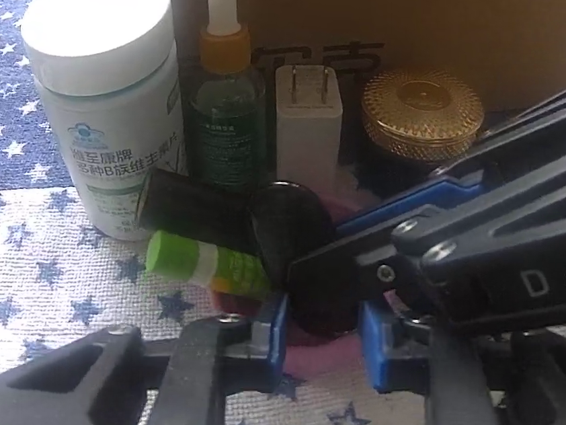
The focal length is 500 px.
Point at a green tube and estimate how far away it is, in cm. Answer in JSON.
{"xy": [205, 261], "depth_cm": 15.1}
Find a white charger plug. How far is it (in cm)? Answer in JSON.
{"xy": [309, 124], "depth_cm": 20.8}
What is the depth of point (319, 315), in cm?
14.5
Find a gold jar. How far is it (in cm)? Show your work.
Location: (423, 117)
Edges: (363, 114), (483, 119)
Size in pixels = sqrt((483 - 363)^2 + (119 - 114)^2) = 120 px
Physical size ≈ 5.6 cm
Depth = focal length * physical size / size in pixels = 500 * 5.6 / 120 = 23.3 cm
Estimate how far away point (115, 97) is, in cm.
14.9
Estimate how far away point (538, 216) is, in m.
0.08
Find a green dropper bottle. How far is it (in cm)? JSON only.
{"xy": [228, 117], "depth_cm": 20.4}
